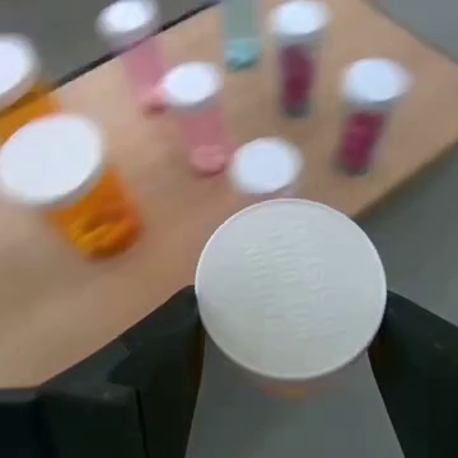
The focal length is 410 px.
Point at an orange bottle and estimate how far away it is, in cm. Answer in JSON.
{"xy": [56, 177], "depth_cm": 16.6}
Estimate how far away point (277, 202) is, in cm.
10.7
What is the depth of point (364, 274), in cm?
9.7
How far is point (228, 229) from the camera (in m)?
0.104
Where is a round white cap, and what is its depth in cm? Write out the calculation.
Pixel: (290, 275)
Endpoints: (224, 222), (357, 355)
Size in the image = √((357 − 224)² + (355 − 222)²) = 188 px
True size ≈ 4.4 cm
Depth = focal length × true size / size in the image = 410 × 4.4 / 188 = 9.6 cm
